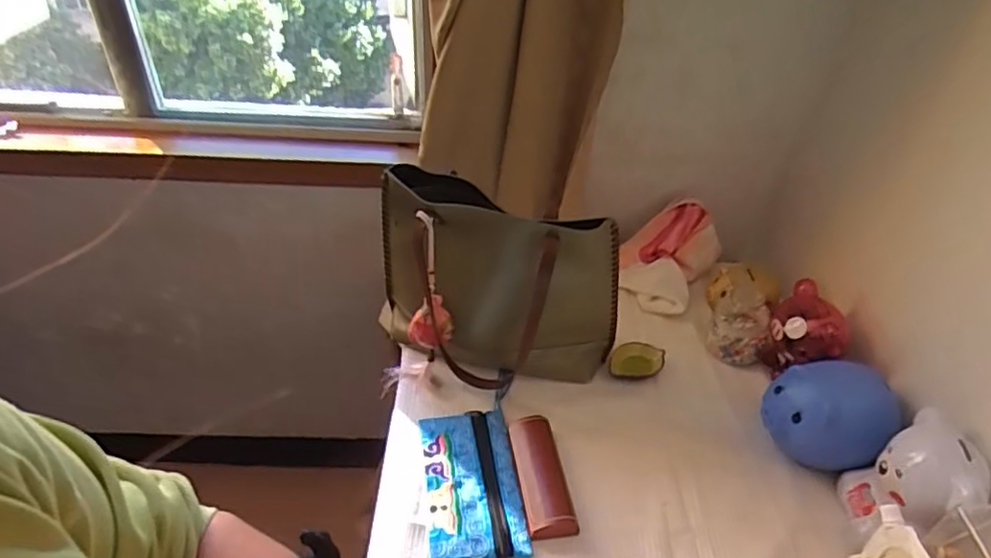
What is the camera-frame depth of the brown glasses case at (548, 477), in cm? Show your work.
Edge pixels: (530, 415), (556, 538)
Actual size across the line of sight ≈ 15.6 cm
Apparent size = √((556 - 530)² + (538 - 415)²) = 126 px
Focal length ≈ 630 px
Distance = focal length · actual size / apparent size = 630 · 15.6 / 126 = 78.0 cm
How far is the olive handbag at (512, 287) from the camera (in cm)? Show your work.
Edge pixels: (383, 270), (618, 270)
Actual size across the line of sight ≈ 31.7 cm
Apparent size = 618 - 383 = 235 px
Distance = focal length · actual size / apparent size = 630 · 31.7 / 235 = 85.0 cm
